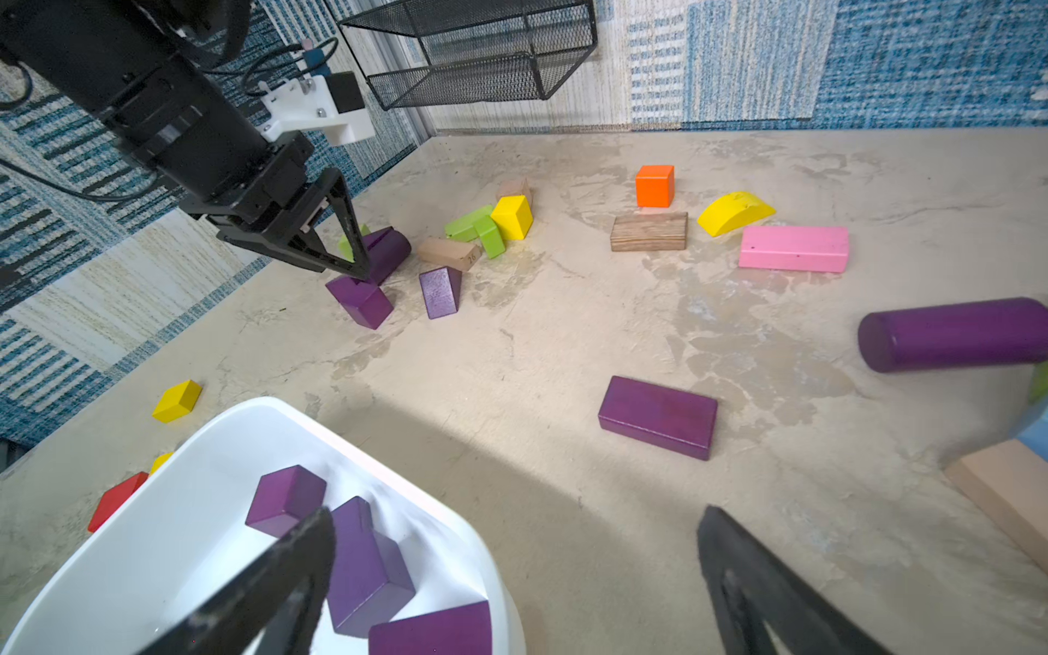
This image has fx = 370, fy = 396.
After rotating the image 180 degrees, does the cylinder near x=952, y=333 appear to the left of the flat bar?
Yes
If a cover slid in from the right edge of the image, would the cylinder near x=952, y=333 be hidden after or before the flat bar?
Before
